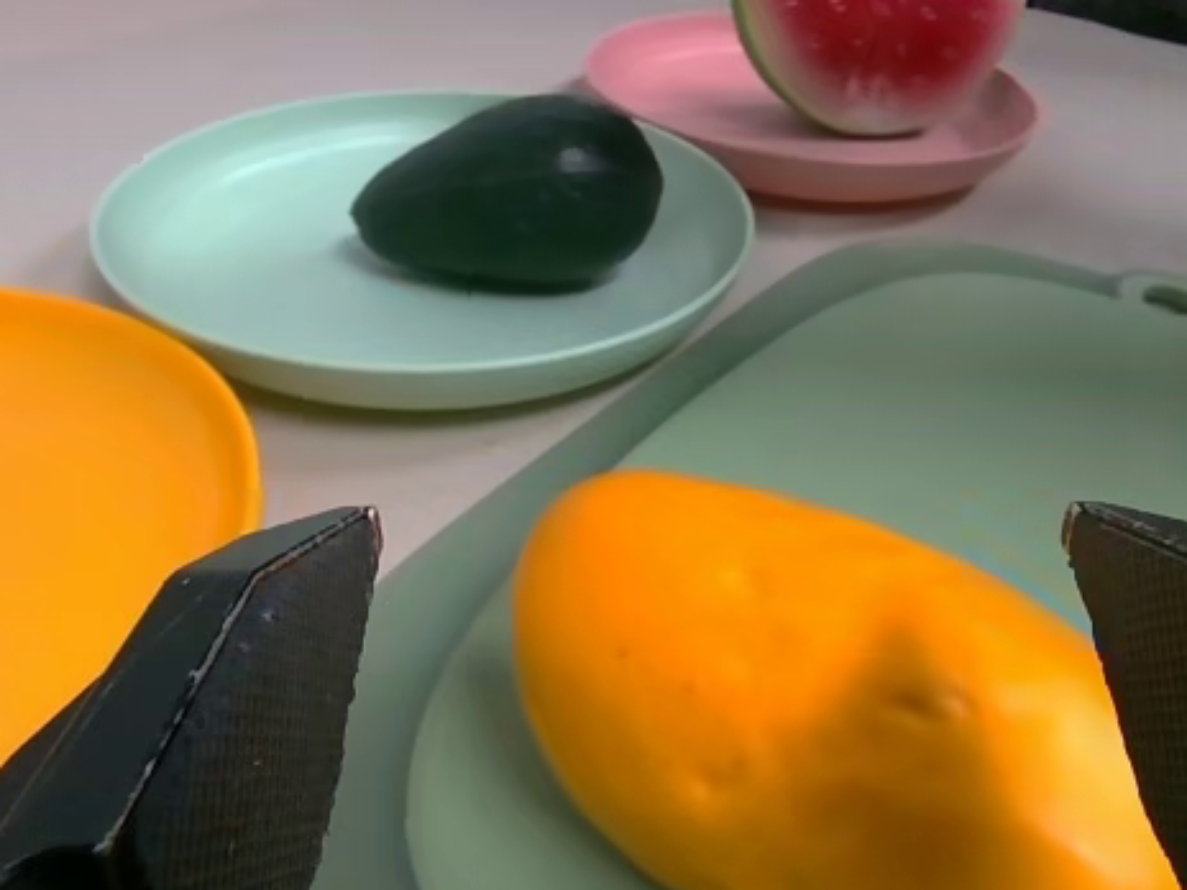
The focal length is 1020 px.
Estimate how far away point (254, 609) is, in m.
0.074
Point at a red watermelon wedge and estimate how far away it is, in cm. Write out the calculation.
Position in the image: (876, 47)
Edge pixels: (740, 39), (997, 71)
Span in the image = √((997 − 740)² + (71 − 39)²) = 259 px
Physical span ≈ 10.2 cm
Distance from the camera = focal length × physical span ÷ span in the image = 1020 × 10.2 ÷ 259 = 40.2 cm
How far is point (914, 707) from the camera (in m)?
0.115
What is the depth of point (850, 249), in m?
0.338
